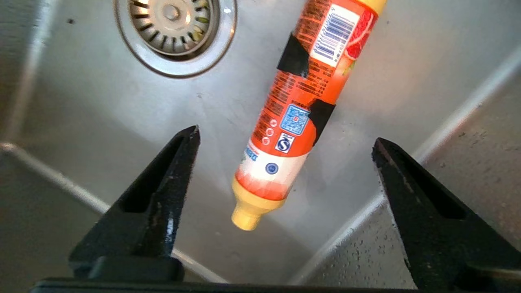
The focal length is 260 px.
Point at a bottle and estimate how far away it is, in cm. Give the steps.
Pixel: (301, 102)
Edges: (269, 92), (327, 121)
Size in pixels = sqrt((327 - 269)**2 + (121 - 92)**2) = 65 px
Physical size ~ 5.1 cm
Depth = focal length * physical size / size in pixels = 260 * 5.1 / 65 = 20.4 cm
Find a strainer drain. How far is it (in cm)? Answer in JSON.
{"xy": [175, 32], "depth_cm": 24.3}
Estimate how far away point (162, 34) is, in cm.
24.7
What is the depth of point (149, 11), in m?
0.24
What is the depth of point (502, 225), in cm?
16.5
